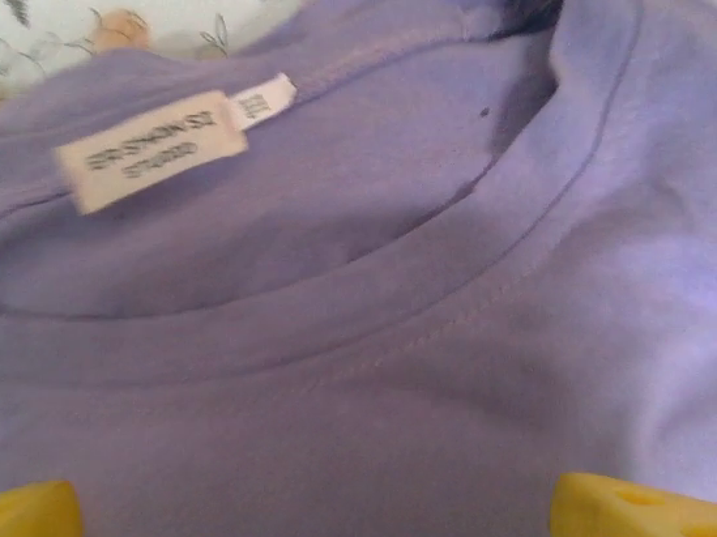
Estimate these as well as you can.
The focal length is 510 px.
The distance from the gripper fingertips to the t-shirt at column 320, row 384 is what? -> About 27 mm
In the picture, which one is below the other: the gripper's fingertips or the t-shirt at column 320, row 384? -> The gripper's fingertips
